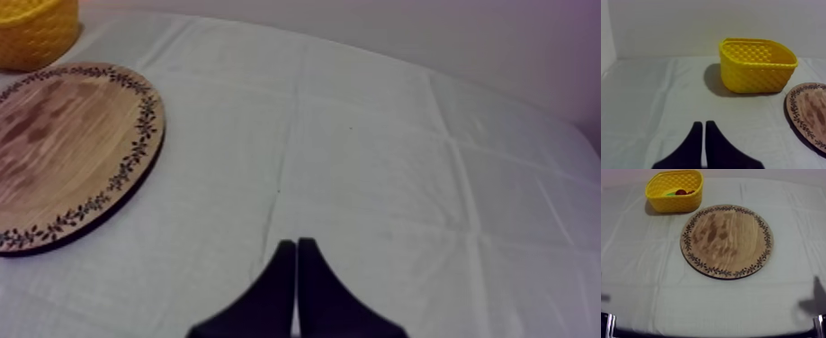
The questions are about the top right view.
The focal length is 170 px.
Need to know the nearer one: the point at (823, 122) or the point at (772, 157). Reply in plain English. I'd say the point at (772, 157).
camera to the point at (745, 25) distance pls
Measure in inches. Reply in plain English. About 25.9 in from the camera.
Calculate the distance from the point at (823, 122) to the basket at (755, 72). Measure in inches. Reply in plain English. Just about 9.0 in.
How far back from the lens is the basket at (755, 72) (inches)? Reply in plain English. 16.9 in.
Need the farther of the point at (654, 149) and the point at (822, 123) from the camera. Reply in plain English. That's the point at (822, 123).
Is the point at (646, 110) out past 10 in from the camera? yes
